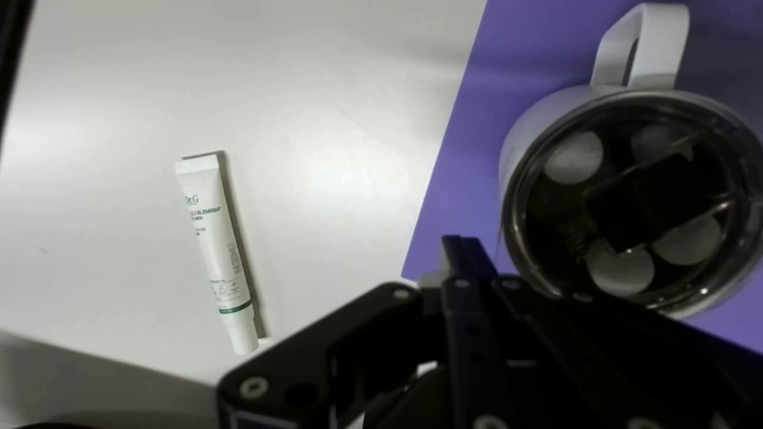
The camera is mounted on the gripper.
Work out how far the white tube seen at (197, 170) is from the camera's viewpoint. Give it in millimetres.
Approximately 291 millimetres
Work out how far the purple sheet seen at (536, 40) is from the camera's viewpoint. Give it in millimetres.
Approximately 228 millimetres
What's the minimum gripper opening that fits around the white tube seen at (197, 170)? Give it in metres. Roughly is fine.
Approximately 0.02 metres
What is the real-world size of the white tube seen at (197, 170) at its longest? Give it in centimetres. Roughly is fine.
Approximately 14 centimetres
